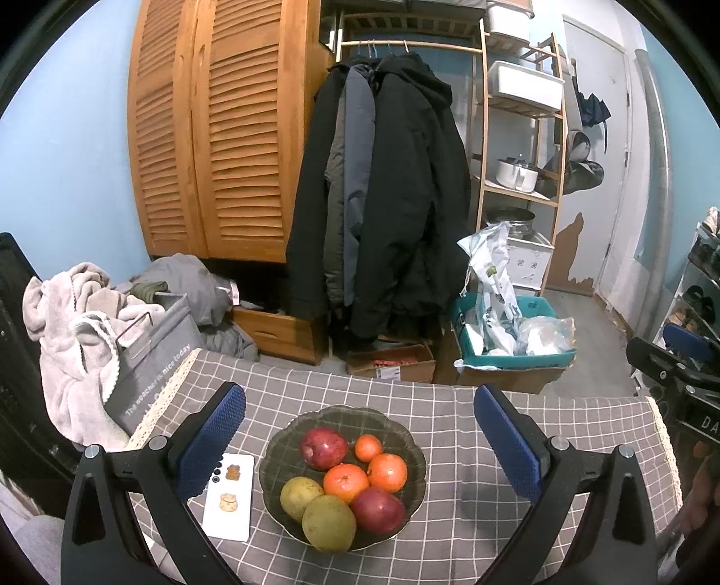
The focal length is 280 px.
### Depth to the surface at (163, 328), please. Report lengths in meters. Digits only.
0.473

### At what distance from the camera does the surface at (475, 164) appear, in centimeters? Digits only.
92.2

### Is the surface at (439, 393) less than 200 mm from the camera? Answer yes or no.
No

